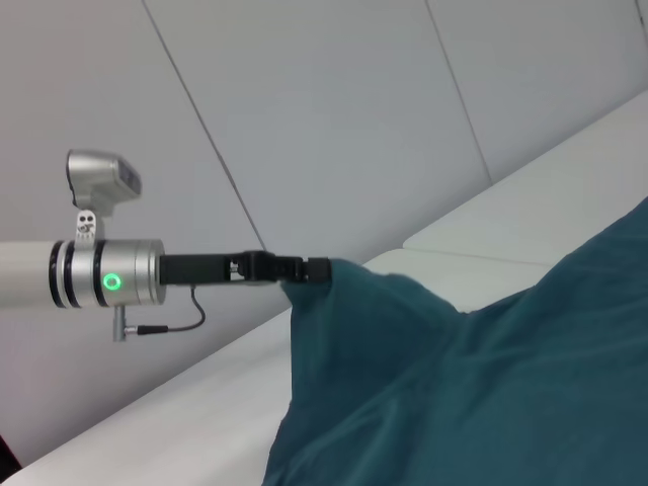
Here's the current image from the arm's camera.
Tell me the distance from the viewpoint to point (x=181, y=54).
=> ~81.4 cm
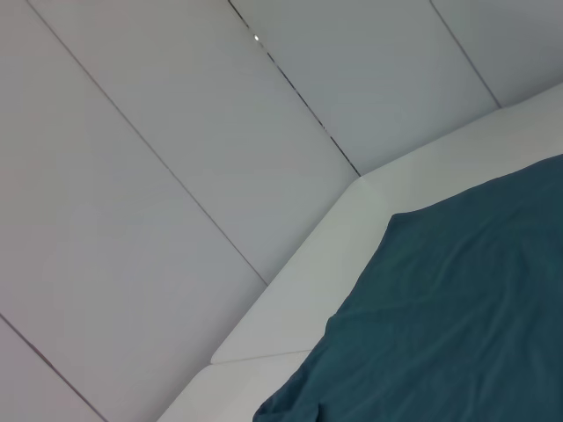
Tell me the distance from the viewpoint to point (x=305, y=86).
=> ~119.9 cm
